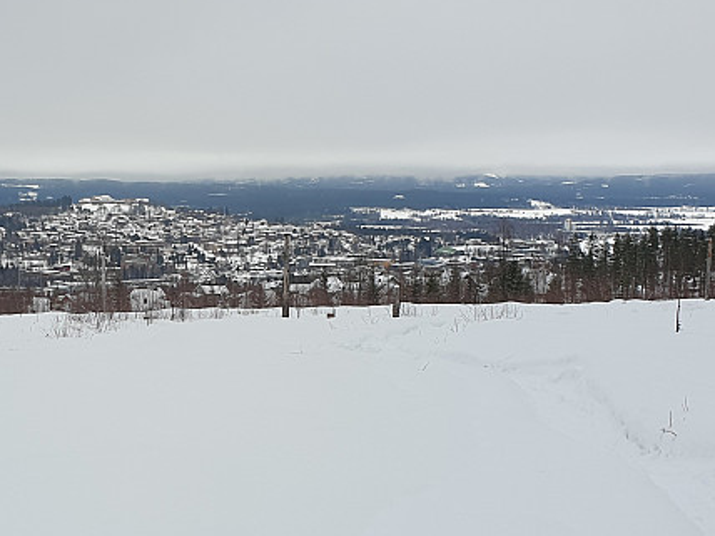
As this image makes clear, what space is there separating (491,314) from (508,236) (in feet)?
108

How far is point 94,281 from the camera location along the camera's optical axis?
28804mm

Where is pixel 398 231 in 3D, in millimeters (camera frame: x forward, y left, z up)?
(82198, -3847, 4056)

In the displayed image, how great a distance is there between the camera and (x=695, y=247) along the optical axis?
50.8m

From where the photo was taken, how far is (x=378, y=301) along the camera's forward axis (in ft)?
119

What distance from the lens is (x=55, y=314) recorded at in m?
15.3

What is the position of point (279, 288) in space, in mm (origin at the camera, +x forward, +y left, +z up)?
(34299, 3978, -988)

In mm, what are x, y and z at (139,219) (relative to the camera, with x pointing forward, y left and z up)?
(68845, 22583, 5179)

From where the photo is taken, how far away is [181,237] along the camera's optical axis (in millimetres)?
59615

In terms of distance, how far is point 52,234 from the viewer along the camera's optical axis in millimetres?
58207

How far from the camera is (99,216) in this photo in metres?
71.6

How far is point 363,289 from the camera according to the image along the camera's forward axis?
39472mm

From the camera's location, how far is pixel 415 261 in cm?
5812
